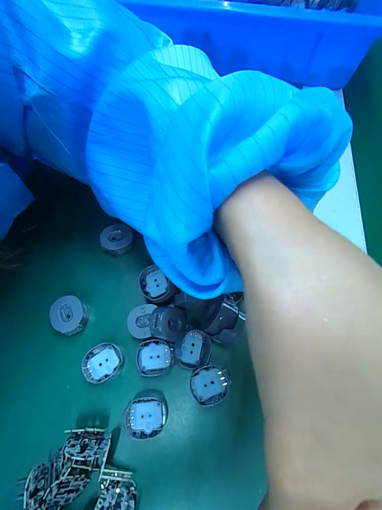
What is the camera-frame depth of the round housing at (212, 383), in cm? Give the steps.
Edges: (210, 365), (210, 406)
True size across the line of sight ≈ 3.0 cm
Apparent size = 406 - 365 = 41 px
Focal length ≈ 240 px
Depth = focal length × true size / apparent size = 240 × 3.0 / 41 = 17.6 cm
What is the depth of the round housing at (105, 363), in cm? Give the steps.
Edges: (82, 374), (121, 351)
True size across the line of sight ≈ 3.5 cm
Apparent size = √((121 - 82)² + (374 - 351)²) = 45 px
Depth = focal length × true size / apparent size = 240 × 3.5 / 45 = 18.7 cm
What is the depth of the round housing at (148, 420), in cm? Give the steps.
Edges: (124, 418), (167, 417)
True size across the line of sight ≈ 3.1 cm
Apparent size = √((167 - 124)² + (418 - 417)²) = 43 px
Depth = focal length × true size / apparent size = 240 × 3.1 / 43 = 17.3 cm
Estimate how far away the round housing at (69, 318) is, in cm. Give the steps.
Edges: (69, 295), (69, 336)
True size across the line of sight ≈ 3.3 cm
Apparent size = 336 - 295 = 41 px
Depth = focal length × true size / apparent size = 240 × 3.3 / 41 = 19.3 cm
